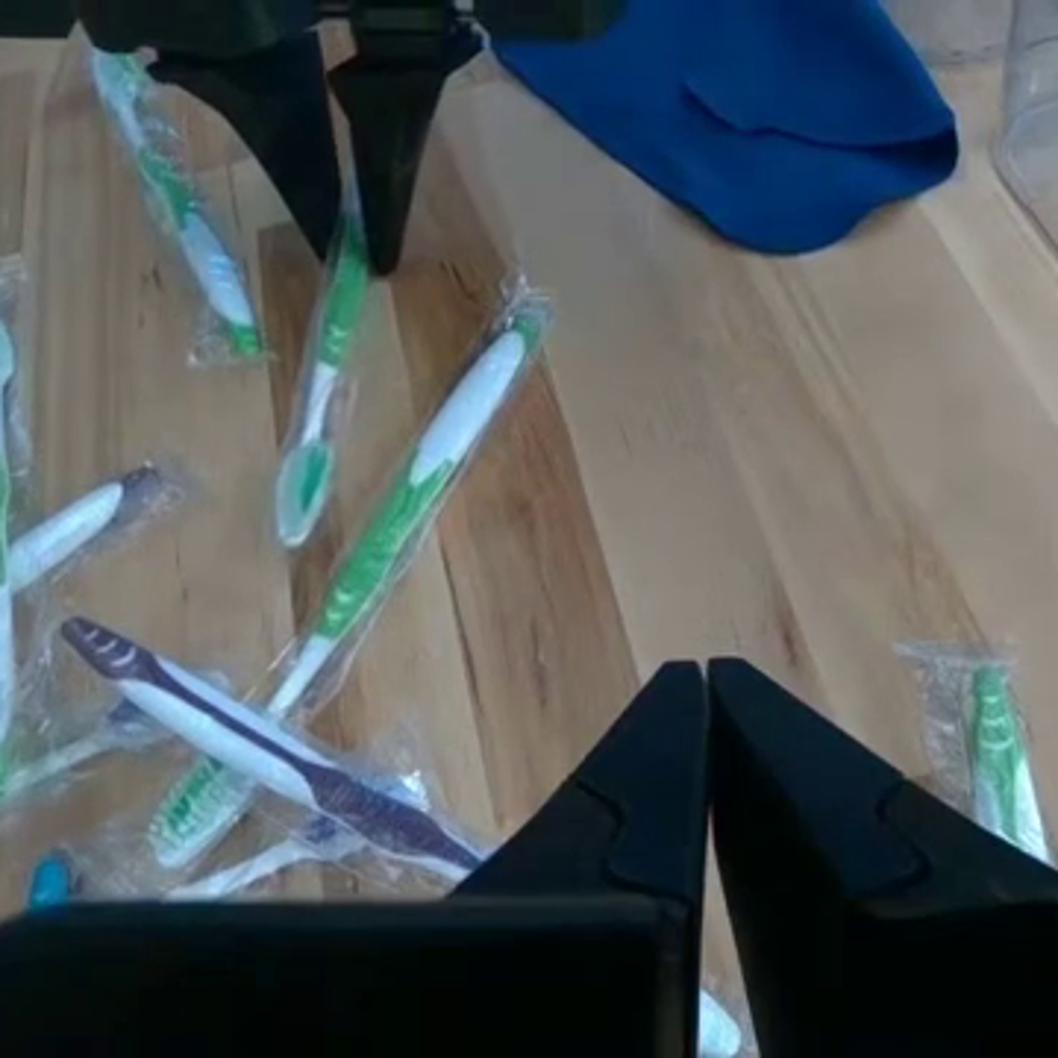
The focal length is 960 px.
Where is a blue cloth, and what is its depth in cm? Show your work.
Pixel: (762, 101)
Edge pixels: (574, 126), (953, 126)
Span in the image = 953 - 574 = 379 px
Actual span ≈ 13.2 cm
Distance = focal length · actual span / span in the image = 960 · 13.2 / 379 = 33.4 cm
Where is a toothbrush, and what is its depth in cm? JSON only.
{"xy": [207, 797], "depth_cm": 22.1}
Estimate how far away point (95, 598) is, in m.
0.267
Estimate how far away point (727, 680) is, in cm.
9.7
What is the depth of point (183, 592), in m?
0.266
